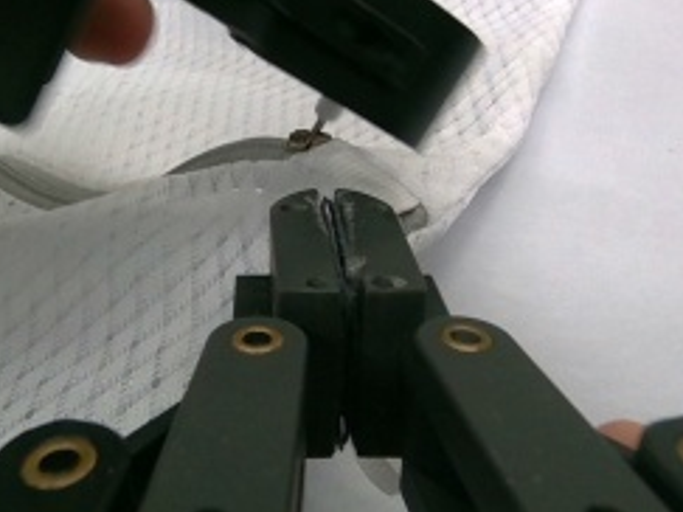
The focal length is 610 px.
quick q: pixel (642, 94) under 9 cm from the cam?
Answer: No
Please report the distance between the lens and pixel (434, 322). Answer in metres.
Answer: The camera is 0.078 m from pixel (434, 322).
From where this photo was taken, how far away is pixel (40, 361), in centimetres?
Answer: Pixel (40, 361) sits about 14.2 cm away.
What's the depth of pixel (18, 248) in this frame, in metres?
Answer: Around 0.160 m.
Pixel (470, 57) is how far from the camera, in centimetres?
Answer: 10.9 cm from the camera.
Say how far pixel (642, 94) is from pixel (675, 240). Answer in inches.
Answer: About 2.4 in apart.
